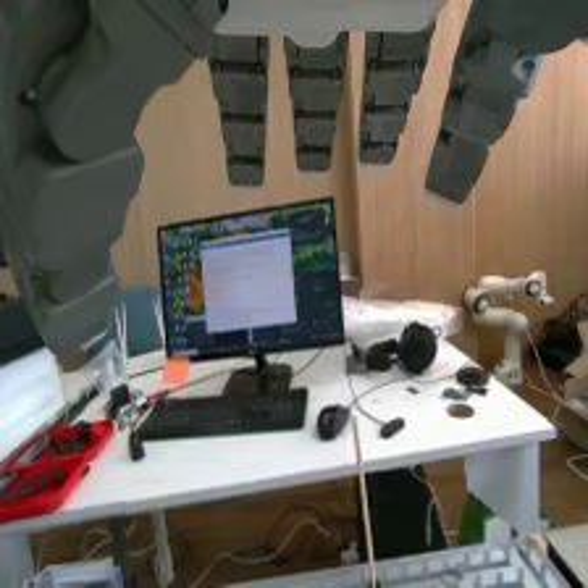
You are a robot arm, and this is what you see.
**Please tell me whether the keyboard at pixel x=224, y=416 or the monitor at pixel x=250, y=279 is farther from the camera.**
It would be the monitor.

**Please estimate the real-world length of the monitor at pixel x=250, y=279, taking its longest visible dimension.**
Roughly 535 mm at its longest.

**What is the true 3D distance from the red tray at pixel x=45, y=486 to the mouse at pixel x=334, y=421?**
Estimated: 636 mm.

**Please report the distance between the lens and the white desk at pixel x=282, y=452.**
I'd estimate 790 mm.

